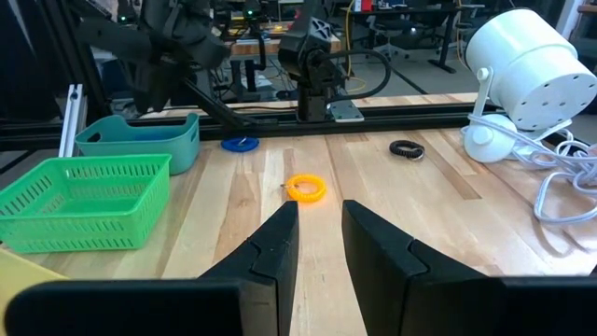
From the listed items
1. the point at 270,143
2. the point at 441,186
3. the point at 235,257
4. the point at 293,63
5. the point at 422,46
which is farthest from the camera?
the point at 422,46

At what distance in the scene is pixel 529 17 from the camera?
1.355ft

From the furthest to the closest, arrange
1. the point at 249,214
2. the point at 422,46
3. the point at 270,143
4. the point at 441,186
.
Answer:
the point at 422,46
the point at 270,143
the point at 441,186
the point at 249,214

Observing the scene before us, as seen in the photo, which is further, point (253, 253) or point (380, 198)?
point (380, 198)

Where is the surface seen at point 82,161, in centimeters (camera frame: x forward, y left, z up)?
(35.6, 25.5, 0.4)

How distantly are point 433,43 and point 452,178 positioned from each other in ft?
13.997

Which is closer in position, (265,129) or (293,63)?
(293,63)

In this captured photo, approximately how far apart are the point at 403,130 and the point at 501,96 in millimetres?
157

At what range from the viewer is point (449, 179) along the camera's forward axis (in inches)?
15.57

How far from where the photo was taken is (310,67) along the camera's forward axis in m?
0.461

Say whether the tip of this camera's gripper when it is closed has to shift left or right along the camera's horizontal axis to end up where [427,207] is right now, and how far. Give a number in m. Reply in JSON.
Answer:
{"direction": "right", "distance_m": 0.140}

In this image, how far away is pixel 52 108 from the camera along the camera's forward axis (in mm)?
2619

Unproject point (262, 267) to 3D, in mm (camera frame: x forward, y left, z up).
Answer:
(61, 7, -21)

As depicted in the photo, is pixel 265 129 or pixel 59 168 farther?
pixel 265 129

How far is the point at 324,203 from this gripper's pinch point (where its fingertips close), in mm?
254

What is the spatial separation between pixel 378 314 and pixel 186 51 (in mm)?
369

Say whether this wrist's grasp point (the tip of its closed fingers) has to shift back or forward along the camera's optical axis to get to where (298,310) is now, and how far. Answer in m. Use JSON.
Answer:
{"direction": "forward", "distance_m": 0.133}

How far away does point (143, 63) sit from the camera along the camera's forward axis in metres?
0.332

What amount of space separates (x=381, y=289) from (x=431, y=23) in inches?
177.32

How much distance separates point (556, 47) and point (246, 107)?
50.8 cm

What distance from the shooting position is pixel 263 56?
136.7 centimetres

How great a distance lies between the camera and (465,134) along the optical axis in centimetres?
45.1

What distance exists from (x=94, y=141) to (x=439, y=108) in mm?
582

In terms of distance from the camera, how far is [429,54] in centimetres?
435.0

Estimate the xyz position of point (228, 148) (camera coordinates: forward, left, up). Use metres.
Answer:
(0.485, 0.111, 0.027)

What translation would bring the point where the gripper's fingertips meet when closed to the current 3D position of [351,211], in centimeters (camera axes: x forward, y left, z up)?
(-1.4, -0.6, 0.4)

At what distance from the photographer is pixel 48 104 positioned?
8.515ft
